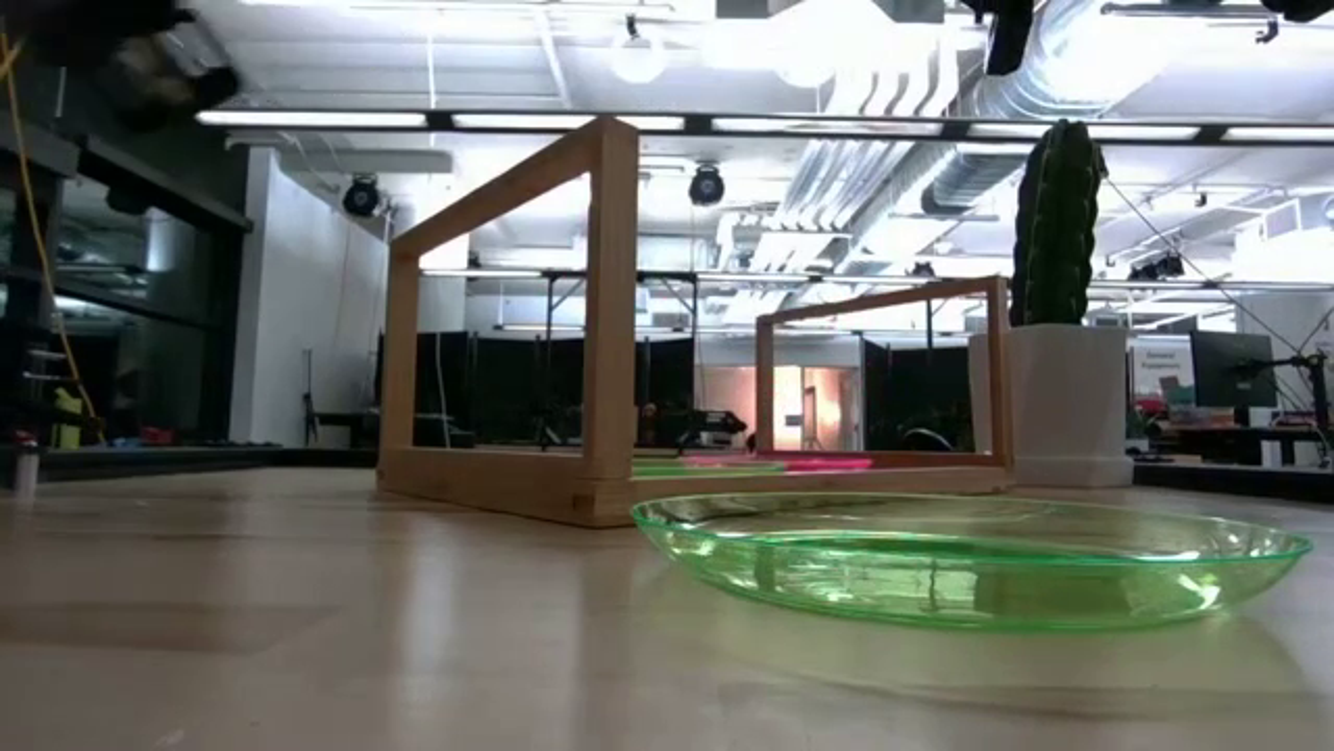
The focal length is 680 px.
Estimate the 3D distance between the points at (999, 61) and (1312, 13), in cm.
16.2
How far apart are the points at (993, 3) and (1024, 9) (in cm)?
1.9
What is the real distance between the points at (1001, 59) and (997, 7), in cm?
3.2
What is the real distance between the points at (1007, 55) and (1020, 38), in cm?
1.1
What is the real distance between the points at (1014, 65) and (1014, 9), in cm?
3.4
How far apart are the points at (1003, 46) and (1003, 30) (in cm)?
1.1
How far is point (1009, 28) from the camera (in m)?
0.414
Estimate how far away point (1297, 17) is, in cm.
38.8
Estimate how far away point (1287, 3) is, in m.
0.382
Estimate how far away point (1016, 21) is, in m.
0.410
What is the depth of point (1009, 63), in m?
0.430
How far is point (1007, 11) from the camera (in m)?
0.431
